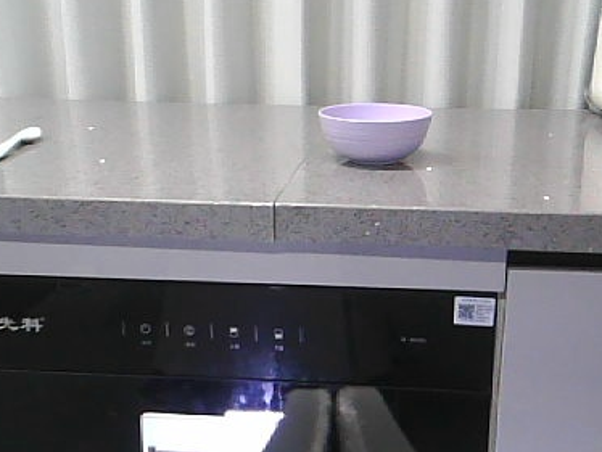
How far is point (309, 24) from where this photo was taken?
135.4cm

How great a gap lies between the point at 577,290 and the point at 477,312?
0.097m

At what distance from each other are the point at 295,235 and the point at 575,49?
2.515 ft

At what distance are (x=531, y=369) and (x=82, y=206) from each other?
47.3 cm

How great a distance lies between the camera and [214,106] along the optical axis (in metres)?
1.348

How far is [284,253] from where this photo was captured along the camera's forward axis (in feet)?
2.596

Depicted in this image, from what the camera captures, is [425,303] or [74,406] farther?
[74,406]

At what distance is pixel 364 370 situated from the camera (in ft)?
2.694

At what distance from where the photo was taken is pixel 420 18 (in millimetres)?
1332

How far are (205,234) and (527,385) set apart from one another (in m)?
0.356

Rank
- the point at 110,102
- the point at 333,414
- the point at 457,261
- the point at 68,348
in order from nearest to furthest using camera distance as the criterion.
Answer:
the point at 333,414, the point at 457,261, the point at 68,348, the point at 110,102

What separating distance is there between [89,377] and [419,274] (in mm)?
374

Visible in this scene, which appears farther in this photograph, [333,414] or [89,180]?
[89,180]

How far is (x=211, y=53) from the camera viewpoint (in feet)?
4.550

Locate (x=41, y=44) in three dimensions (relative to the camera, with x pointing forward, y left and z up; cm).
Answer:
(147.9, 46.8, 32.8)

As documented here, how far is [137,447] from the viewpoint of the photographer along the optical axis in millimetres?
888

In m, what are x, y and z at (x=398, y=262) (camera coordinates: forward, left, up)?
(0.778, -0.096, -0.037)

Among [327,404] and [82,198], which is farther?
[82,198]

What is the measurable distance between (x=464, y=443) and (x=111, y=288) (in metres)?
0.402

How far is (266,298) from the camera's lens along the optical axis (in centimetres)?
81.2

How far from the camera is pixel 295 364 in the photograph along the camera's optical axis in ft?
2.724

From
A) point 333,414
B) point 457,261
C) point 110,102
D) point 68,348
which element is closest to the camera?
point 333,414

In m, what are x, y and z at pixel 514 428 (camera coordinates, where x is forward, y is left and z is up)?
(0.810, -0.220, -0.210)
